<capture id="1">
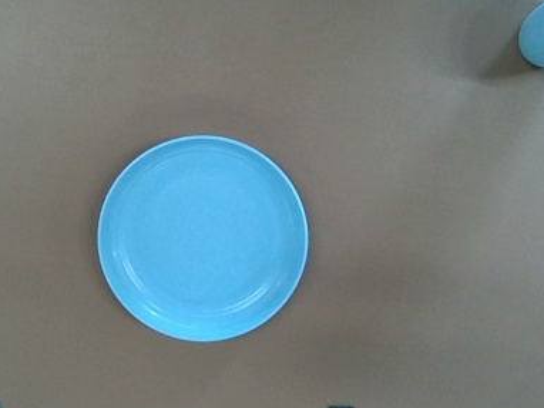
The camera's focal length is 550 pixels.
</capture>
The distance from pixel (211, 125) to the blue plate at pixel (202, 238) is 0.11m.
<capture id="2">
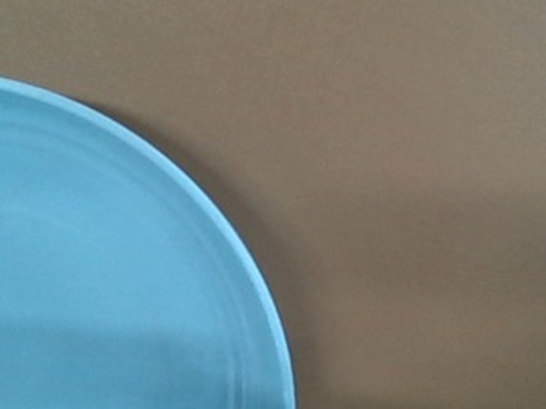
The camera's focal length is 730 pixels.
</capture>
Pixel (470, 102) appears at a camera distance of 0.22m.
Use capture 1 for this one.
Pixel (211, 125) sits 0.52m from the camera.
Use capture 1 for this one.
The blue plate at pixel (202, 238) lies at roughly 0.53m from the camera.
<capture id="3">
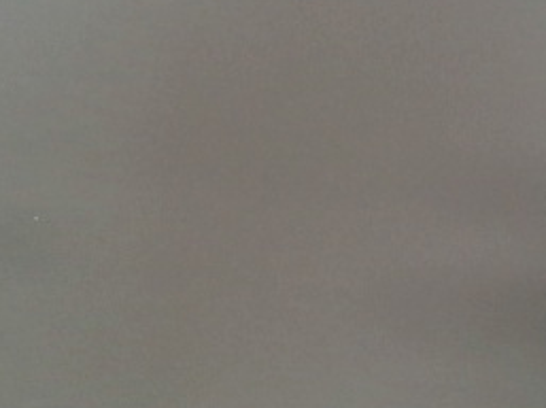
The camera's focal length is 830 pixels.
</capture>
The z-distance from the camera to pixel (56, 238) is 0.58m.
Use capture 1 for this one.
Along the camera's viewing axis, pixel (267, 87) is 0.52m out.
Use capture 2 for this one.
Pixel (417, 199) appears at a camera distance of 0.22m.
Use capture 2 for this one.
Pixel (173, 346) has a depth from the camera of 0.23m.
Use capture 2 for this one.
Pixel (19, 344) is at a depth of 0.23m.
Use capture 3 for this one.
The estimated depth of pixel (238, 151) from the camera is 0.55m.
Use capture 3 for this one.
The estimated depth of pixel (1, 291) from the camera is 0.60m.
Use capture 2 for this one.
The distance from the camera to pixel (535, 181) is 0.22m.
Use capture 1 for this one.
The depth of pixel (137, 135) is 0.52m.
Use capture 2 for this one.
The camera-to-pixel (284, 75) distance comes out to 0.22m.
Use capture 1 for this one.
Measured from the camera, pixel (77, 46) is 0.50m away.
